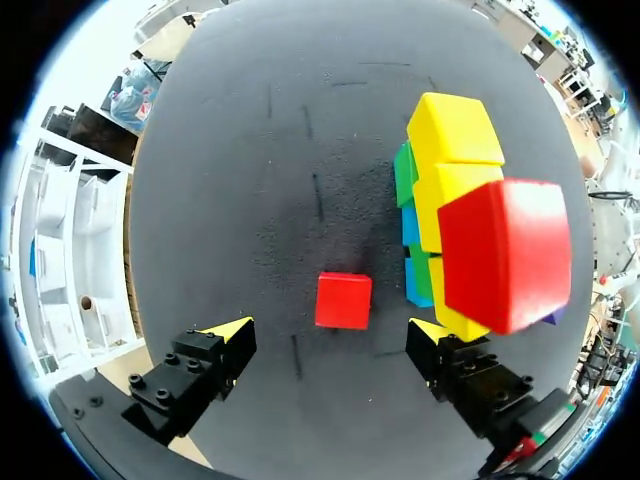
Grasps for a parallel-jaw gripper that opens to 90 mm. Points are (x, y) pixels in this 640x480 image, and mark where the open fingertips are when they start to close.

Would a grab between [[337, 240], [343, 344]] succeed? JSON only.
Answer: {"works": true}

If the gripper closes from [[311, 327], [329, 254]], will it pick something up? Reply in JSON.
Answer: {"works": true}

